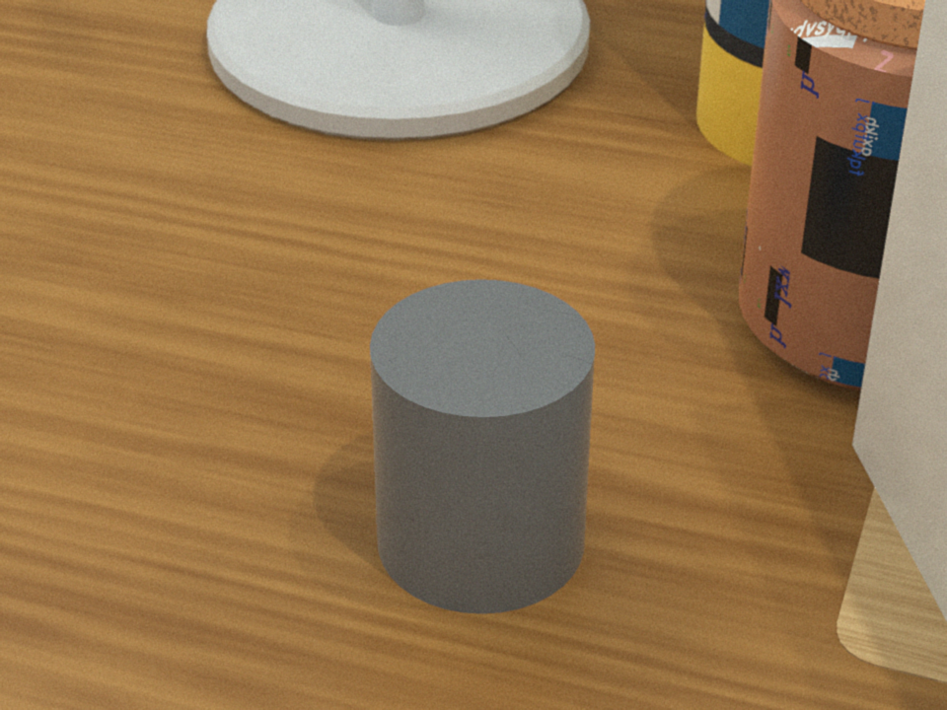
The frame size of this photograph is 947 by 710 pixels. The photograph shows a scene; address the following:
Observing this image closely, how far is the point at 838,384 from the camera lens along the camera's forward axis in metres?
0.585

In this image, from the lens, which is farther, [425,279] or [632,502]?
[425,279]

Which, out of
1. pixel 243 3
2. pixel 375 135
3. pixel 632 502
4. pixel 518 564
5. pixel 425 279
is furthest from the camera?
pixel 243 3

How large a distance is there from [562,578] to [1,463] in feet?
0.559

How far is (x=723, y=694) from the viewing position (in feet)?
1.608

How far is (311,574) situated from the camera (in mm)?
524

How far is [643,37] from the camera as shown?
0.766m

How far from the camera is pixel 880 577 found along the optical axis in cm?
52.3

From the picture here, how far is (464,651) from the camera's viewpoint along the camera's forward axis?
19.76 inches

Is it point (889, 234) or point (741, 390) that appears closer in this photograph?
point (889, 234)

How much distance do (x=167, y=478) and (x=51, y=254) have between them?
0.411ft

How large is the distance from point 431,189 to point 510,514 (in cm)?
21.2

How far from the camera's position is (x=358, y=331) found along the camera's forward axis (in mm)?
611

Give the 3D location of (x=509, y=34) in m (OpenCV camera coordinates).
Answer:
(0.014, -0.124, 0.739)

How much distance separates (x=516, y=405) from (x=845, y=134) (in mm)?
132

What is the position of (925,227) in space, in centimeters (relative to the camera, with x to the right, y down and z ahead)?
(11.7, -3.3, 49.3)

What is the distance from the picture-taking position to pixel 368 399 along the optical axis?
1.917 ft

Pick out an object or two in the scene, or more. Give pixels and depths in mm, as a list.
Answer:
- cylinder (481, 443): 476 mm
